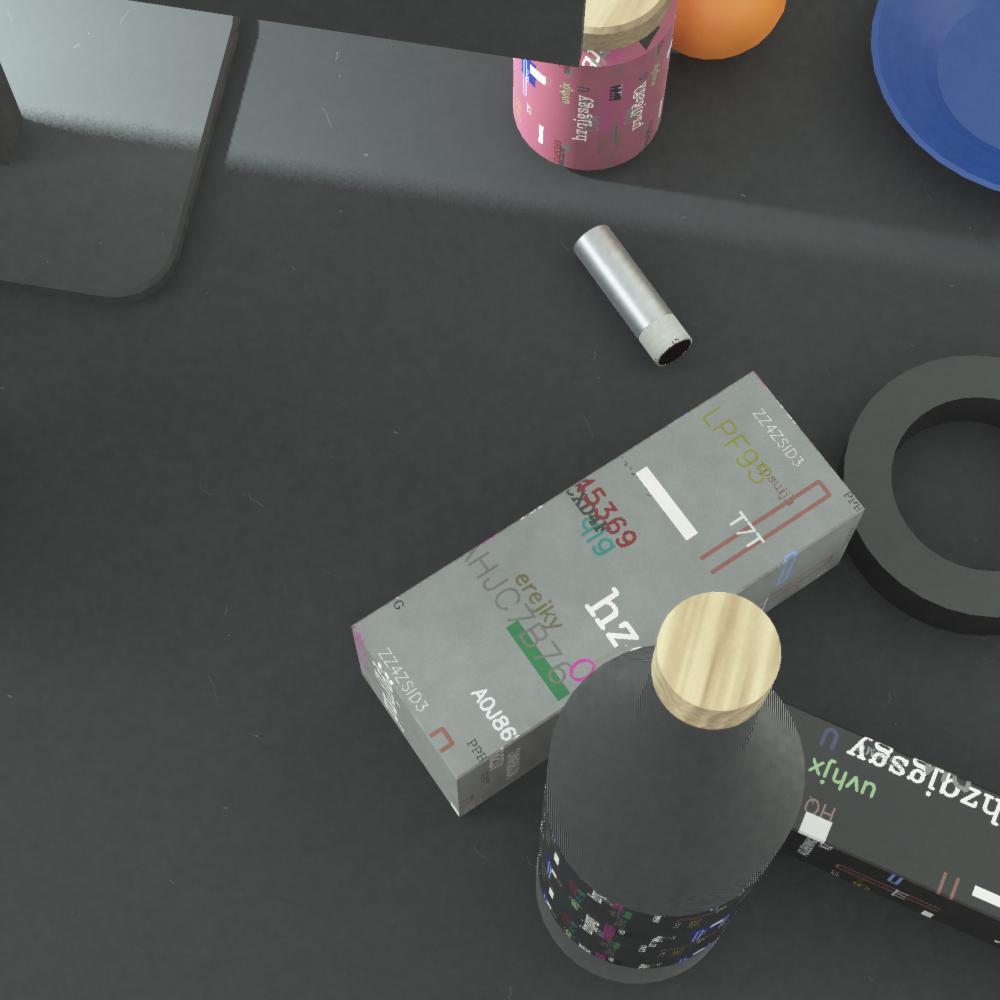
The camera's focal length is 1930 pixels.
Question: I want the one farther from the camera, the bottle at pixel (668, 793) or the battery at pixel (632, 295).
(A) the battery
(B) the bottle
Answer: A

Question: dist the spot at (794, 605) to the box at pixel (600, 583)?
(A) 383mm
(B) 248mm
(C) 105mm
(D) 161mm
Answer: C

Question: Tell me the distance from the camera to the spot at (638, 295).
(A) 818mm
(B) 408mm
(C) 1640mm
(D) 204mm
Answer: A

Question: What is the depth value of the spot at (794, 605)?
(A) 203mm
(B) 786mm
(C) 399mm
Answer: B

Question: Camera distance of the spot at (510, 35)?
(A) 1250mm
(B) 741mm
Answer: B

